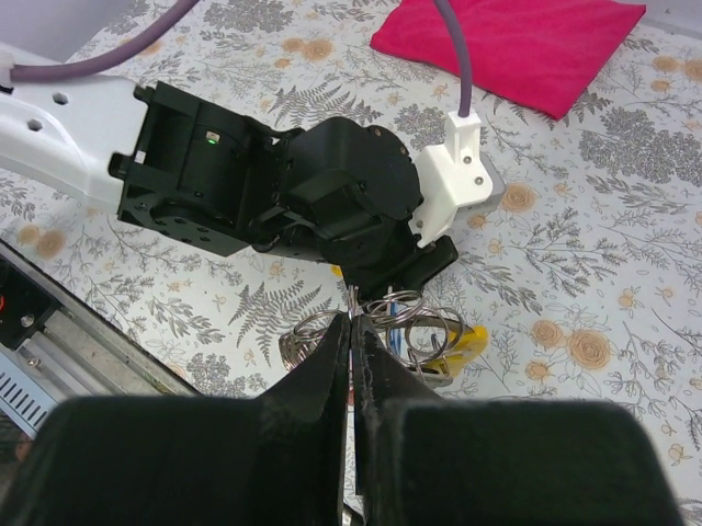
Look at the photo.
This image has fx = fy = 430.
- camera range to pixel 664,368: 15.7 inches
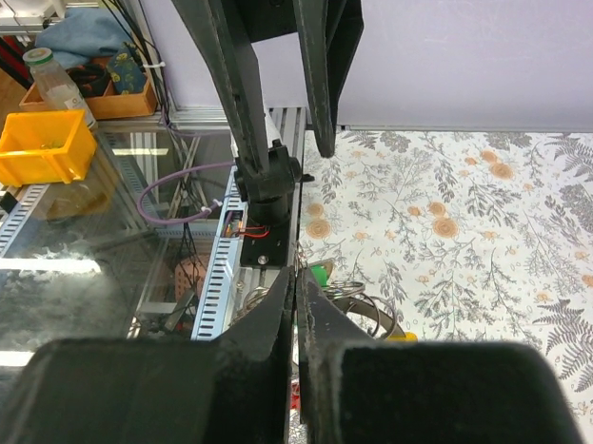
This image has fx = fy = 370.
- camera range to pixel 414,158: 27.3 inches
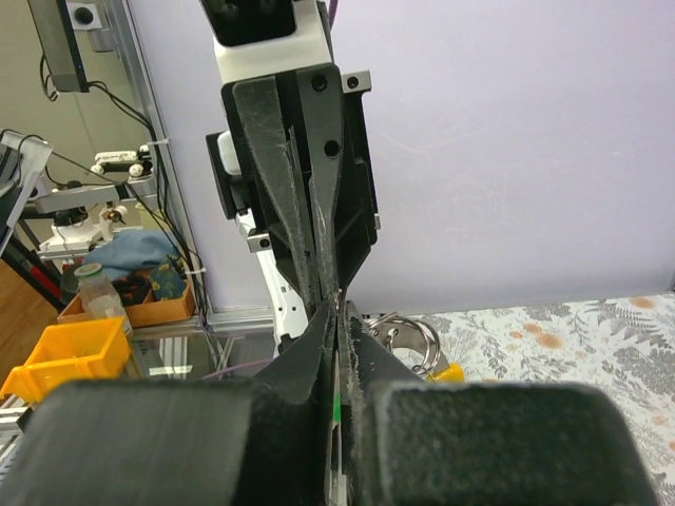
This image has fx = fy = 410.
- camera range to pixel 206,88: 27.3 inches
